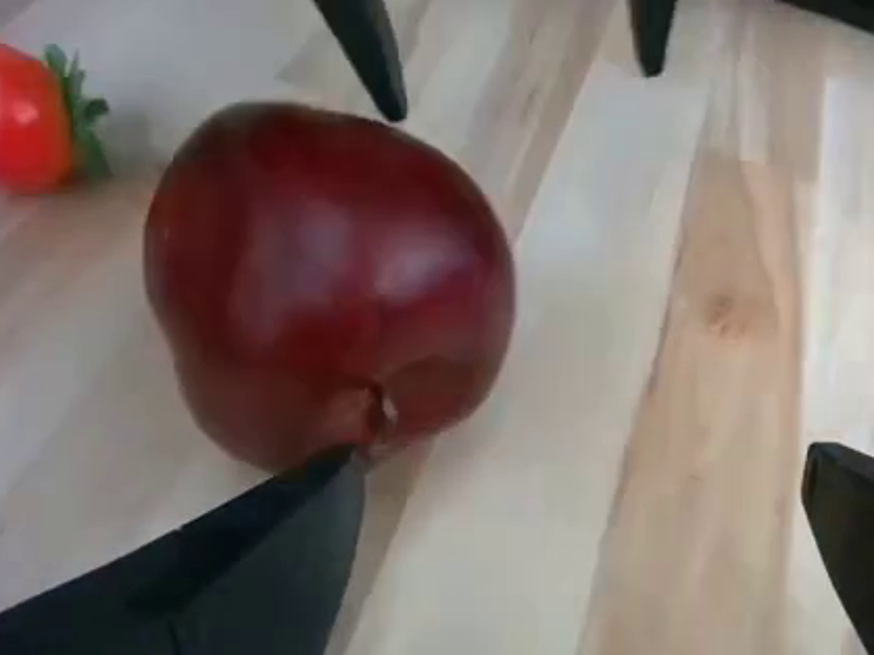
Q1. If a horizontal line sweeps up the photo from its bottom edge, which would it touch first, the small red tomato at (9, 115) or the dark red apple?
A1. the dark red apple

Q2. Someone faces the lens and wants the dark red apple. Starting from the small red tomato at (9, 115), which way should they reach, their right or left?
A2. left

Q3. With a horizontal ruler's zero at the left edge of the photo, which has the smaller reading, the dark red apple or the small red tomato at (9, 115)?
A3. the small red tomato

